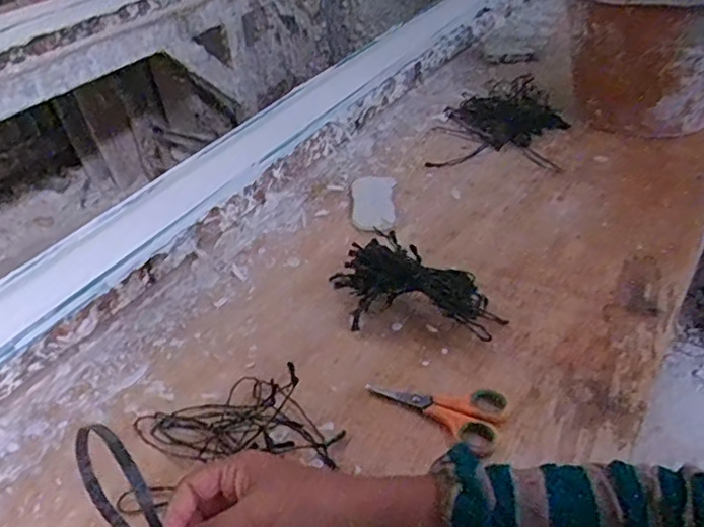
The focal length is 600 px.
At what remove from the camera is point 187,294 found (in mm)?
643

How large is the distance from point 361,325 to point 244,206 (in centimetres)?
24.0

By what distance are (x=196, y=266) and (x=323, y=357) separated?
213 millimetres

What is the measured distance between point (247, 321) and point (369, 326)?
0.124m

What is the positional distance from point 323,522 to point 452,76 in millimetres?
842

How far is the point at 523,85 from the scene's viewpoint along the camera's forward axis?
0.953 m

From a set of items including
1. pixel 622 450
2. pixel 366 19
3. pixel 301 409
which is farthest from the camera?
pixel 366 19

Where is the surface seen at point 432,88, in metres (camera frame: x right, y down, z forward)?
(0.137, -0.296, 1.018)

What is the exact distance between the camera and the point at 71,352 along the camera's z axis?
0.585 meters

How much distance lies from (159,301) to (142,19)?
1196mm

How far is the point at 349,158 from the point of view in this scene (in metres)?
0.840

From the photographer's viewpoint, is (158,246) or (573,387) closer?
(573,387)

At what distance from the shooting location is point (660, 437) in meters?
1.410

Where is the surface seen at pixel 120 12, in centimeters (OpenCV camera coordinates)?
(-58.5, -63.4, 151.9)

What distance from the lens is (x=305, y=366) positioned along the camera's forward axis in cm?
54.0

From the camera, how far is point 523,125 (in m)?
0.893

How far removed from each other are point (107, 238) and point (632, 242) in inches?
22.50

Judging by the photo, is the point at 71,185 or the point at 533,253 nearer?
the point at 533,253

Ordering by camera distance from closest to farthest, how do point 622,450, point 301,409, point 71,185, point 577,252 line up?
point 622,450
point 301,409
point 577,252
point 71,185

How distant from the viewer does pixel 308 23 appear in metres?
2.151

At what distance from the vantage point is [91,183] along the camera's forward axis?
94.82 inches

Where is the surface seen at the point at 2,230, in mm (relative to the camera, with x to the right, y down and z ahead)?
(-1311, -124, 2255)

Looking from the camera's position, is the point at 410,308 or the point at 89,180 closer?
the point at 410,308
